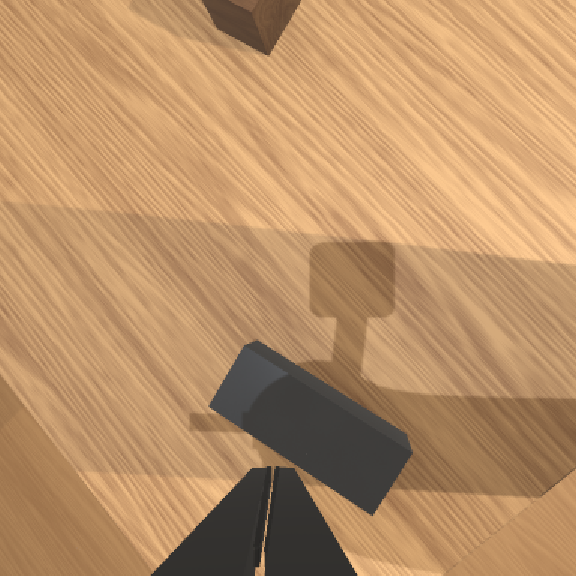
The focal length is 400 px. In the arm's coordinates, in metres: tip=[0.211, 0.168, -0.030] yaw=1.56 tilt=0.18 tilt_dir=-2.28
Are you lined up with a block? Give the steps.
Block: pixel (312, 425)
Spot straight below the gripper: (301, 418)
Error right in the image ≈ 0.005 m
Error up in the image ≈ -0.003 m
Image right, in the arm's axes = (cos(yaw), sin(yaw)) = (cos(1.56), sin(1.56)) = (0.011, 1.000)
Image up, in the arm's axes = (-sin(yaw), cos(yaw)) = (-1.000, 0.011)
Move = error right · image right + error up · image up = 0.005 · (0.011, 1.000) + (-0.003) · (-1.000, 0.011) = (0.003, 0.005) m
New position = tip + move = (0.211, 0.168) + (0.003, 0.005) = (0.214, 0.173) m
Length of the move = √(0.003² + 0.005²) = 0.006 m
Lined up (within 0.02 m)? 0.006 < 0.02, so yes
